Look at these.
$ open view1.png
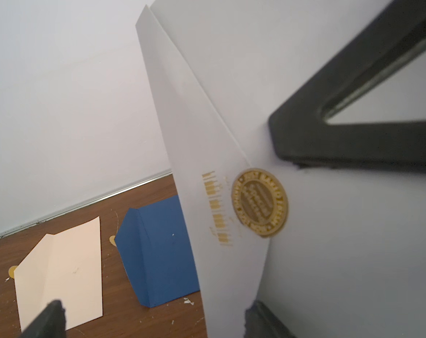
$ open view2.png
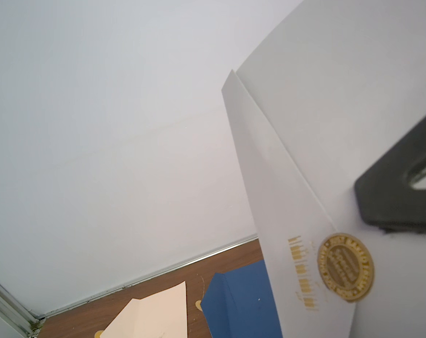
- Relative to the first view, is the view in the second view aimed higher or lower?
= higher
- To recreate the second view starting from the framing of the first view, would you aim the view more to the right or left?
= left
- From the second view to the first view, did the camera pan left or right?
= right
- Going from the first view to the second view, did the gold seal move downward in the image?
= yes
